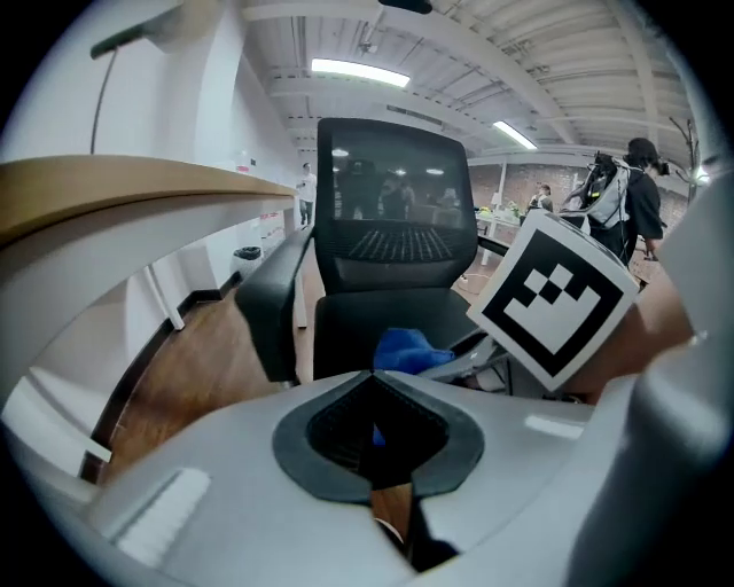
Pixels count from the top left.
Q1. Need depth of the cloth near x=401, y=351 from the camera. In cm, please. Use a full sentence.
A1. Relative to the camera, the cloth near x=401, y=351 sits at a depth of 19.7 centimetres.

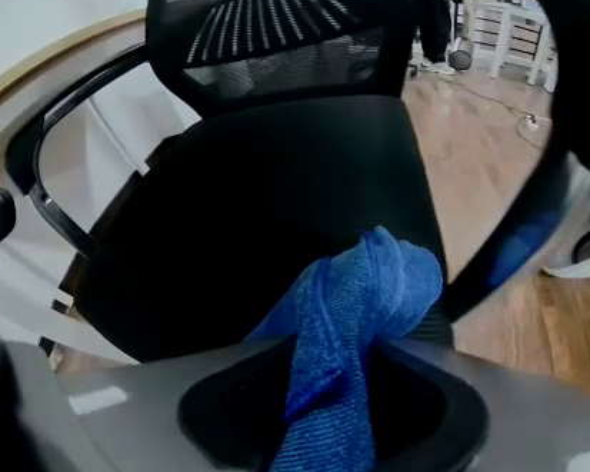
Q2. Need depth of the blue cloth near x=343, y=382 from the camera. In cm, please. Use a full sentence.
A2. Relative to the camera, the blue cloth near x=343, y=382 sits at a depth of 7.6 centimetres.

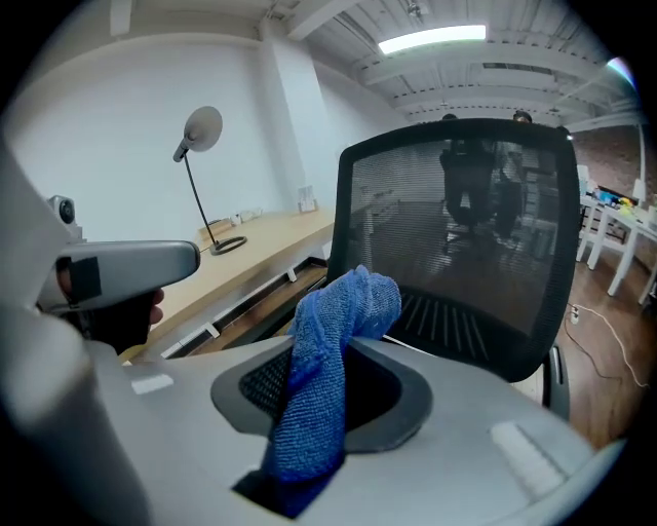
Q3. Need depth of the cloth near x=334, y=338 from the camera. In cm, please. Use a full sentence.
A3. Relative to the camera, the cloth near x=334, y=338 sits at a depth of 8.6 centimetres.

